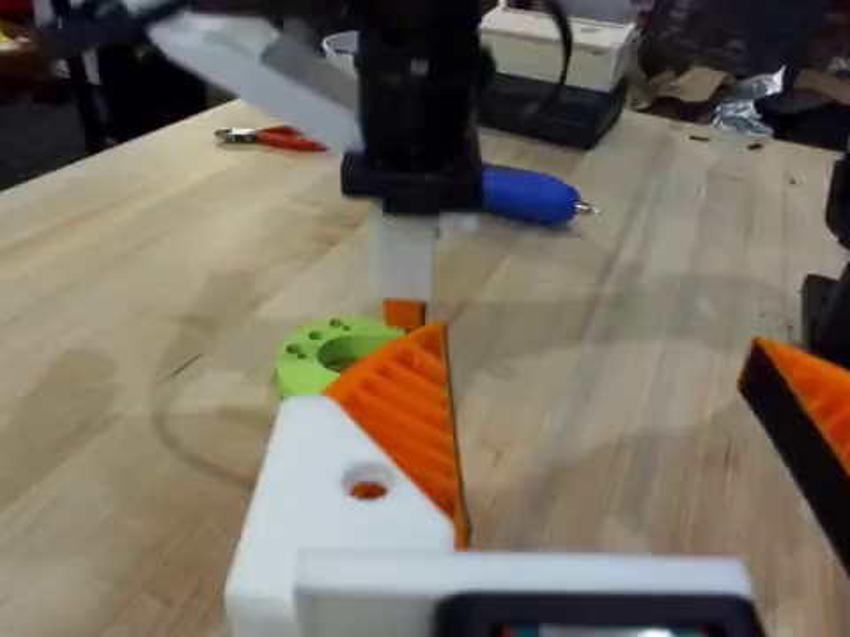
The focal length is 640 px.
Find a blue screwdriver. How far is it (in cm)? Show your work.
Location: (530, 197)
Edges: (534, 223), (544, 173)
Apparent span = √((544 - 534)² + (223 - 173)²) = 51 px
True span ≈ 4.7 cm
Distance = focal length × true span / apparent span = 640 × 4.7 / 51 = 59.0 cm
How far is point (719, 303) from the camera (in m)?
0.531
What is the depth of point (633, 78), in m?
1.543
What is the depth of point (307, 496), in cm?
12.7
